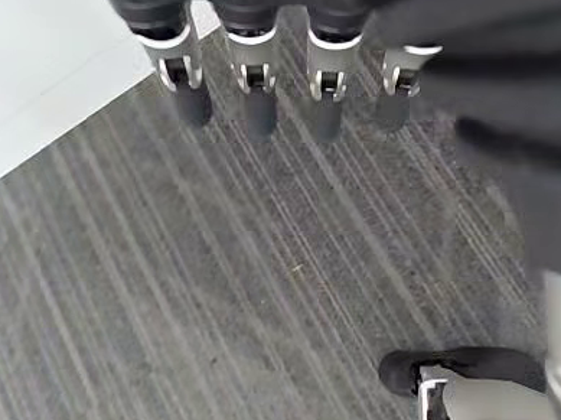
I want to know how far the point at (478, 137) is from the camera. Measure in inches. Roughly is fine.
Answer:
2 inches
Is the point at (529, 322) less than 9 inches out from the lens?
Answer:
No
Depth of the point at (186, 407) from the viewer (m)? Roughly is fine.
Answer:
0.65 meters
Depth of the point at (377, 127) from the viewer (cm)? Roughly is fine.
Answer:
64 centimeters
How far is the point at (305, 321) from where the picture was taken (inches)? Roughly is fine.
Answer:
24 inches
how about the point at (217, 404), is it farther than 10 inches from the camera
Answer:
Yes
